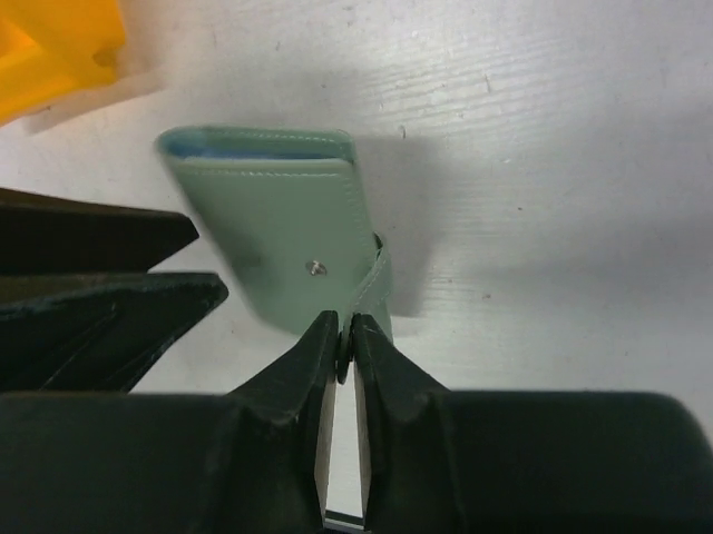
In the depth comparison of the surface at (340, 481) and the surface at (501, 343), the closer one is the surface at (501, 343).
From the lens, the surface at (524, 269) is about 18.6 cm away.
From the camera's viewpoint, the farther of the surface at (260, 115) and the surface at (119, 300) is the surface at (260, 115).
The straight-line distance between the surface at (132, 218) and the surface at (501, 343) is 16.5 cm.
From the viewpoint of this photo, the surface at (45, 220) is 15.3 cm away.
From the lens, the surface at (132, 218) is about 17.0 cm away.
